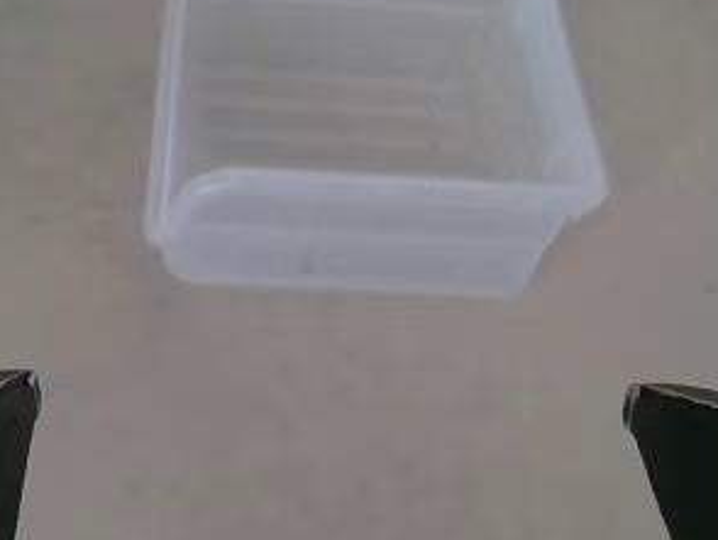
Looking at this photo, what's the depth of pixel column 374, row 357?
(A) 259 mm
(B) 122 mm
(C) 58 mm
A
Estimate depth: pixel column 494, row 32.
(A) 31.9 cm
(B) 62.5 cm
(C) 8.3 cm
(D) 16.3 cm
A
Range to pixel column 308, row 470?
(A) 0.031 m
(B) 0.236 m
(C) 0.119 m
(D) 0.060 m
B
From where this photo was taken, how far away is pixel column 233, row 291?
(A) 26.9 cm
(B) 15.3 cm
A
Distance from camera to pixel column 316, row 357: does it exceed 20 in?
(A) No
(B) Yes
A
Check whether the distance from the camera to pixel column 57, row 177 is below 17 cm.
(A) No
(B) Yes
A
